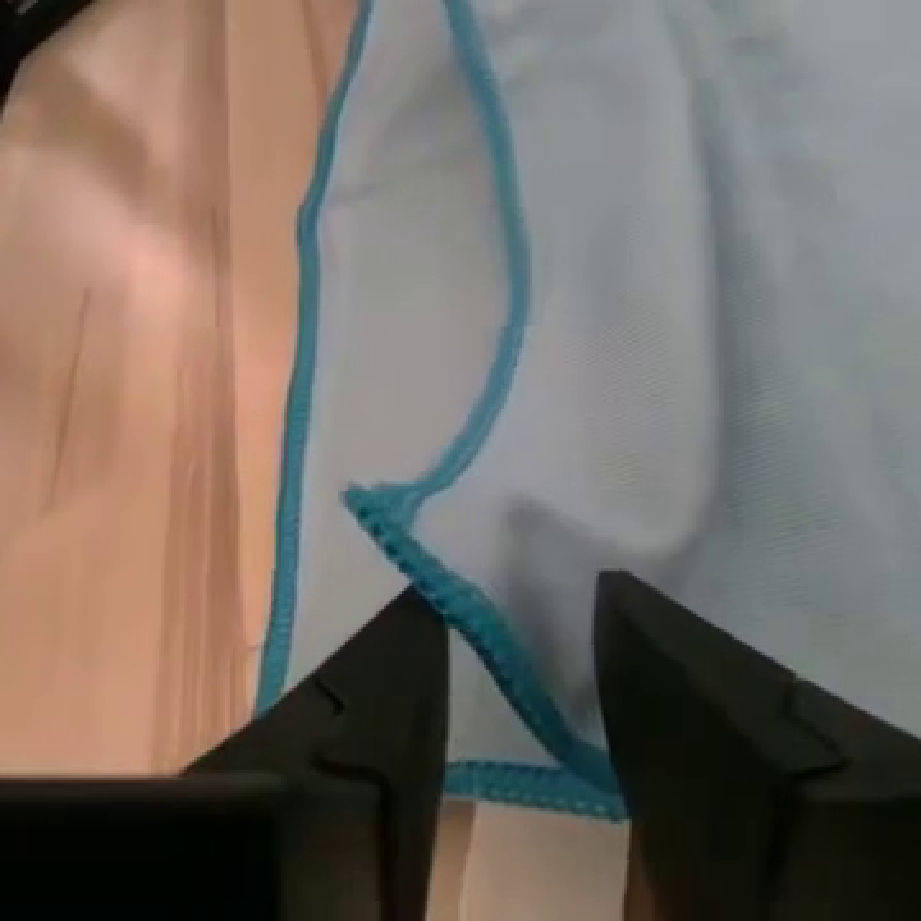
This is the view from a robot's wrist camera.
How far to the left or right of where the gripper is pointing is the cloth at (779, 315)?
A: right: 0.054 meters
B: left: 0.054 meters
A
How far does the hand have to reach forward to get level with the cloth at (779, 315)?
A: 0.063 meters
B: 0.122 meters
A
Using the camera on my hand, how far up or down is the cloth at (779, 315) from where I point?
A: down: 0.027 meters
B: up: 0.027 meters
B
